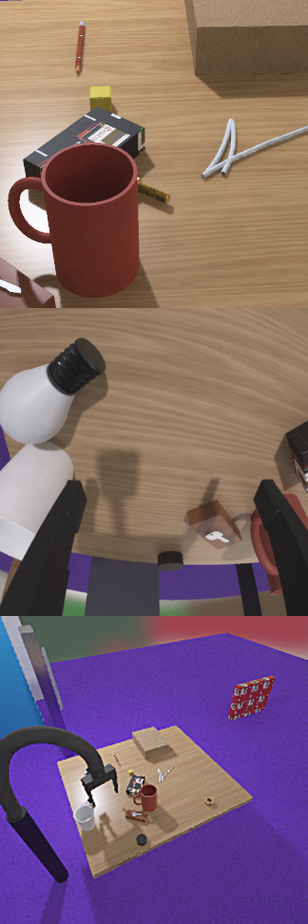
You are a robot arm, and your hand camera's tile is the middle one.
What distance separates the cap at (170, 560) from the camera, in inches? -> Its depth is about 12.0 inches.
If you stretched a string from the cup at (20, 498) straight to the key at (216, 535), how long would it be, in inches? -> About 8.5 inches apart.
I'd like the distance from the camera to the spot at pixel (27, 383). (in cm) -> 9.7 centimeters or so.
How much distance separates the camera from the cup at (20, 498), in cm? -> 11.5 centimeters.
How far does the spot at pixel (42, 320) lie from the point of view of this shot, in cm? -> The camera is 10.3 centimeters from the spot at pixel (42, 320).
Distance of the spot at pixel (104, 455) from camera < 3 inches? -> No
